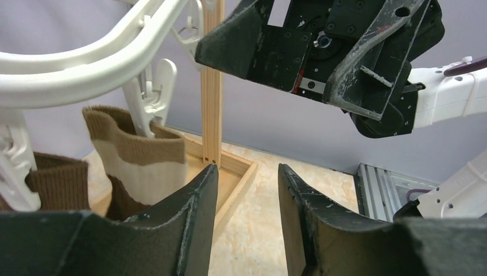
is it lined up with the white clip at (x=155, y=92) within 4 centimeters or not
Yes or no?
No
